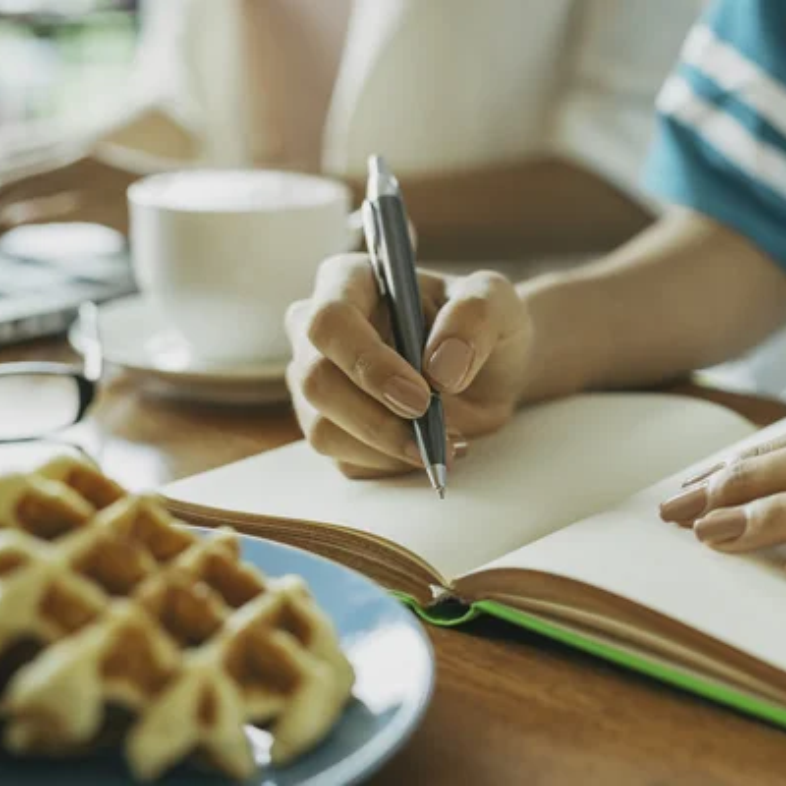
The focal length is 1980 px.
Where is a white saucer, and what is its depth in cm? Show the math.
Pixel: (177, 358)
Edge pixels: (75, 323), (285, 399)
Size in pixels = √((285 - 75)² + (399 - 323)²) = 223 px
True size ≈ 9.8 cm
Depth = focal length × true size / size in pixels = 1980 × 9.8 / 223 = 87.0 cm
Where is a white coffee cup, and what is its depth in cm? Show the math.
Pixel: (234, 252)
Edge pixels: (138, 283), (348, 215)
Size in pixels = √((348 - 138)² + (283 - 215)²) = 221 px
True size ≈ 9.6 cm
Depth = focal length × true size / size in pixels = 1980 × 9.6 / 221 = 86.0 cm
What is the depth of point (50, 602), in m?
0.53
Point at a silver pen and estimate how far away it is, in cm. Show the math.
Pixel: (401, 301)
Edge pixels: (374, 156), (441, 498)
Size in pixels = √((441 - 374)² + (498 - 156)²) = 349 px
True size ≈ 12.7 cm
Depth = focal length × true size / size in pixels = 1980 × 12.7 / 349 = 72.1 cm
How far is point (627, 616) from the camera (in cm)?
59.6
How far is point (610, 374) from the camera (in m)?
0.86
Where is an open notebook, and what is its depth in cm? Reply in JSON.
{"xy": [627, 566], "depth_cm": 61.4}
